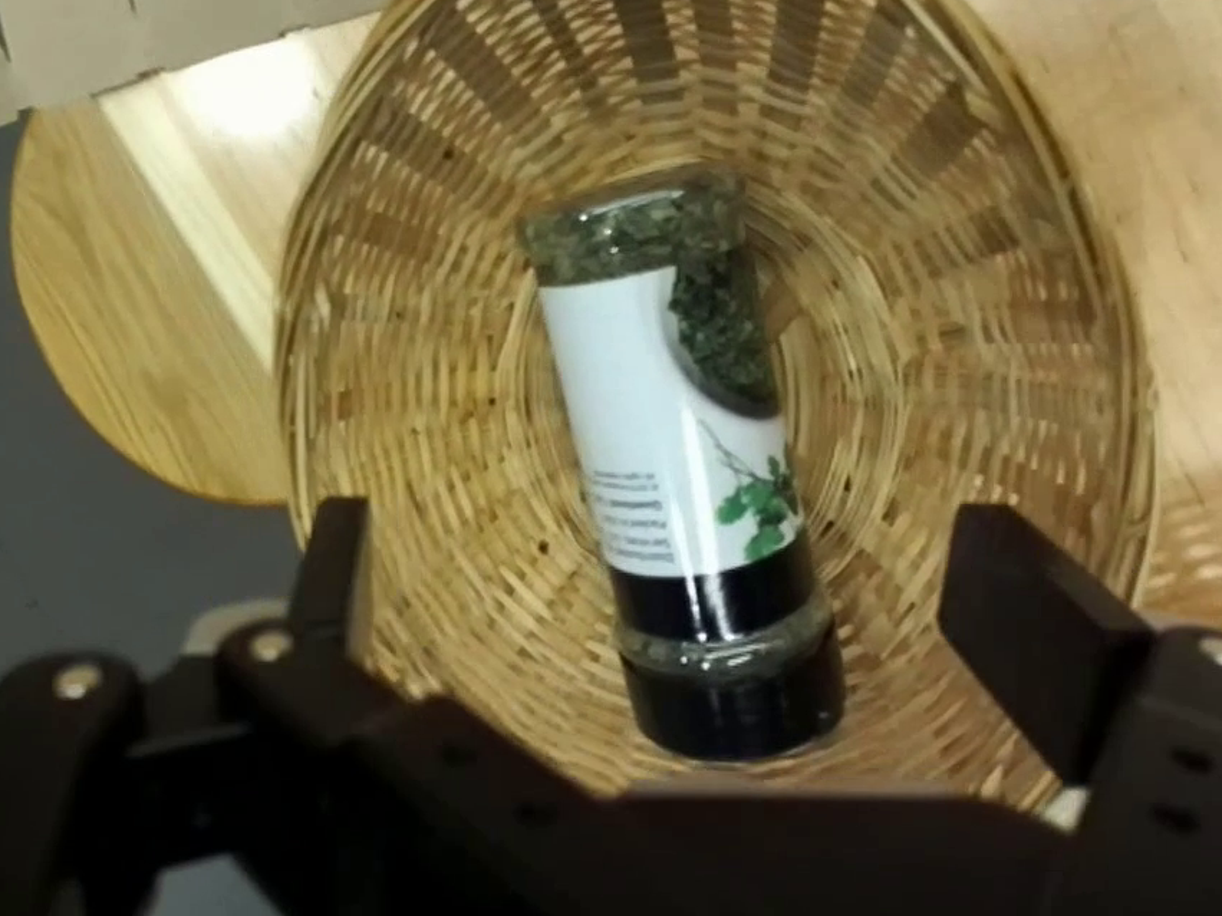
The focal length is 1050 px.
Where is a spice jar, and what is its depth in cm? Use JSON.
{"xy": [730, 655], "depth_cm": 22.6}
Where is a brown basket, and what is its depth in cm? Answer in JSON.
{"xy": [609, 45], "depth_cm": 22.3}
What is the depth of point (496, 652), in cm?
27.6
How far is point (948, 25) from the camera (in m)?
0.17
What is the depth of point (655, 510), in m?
0.22
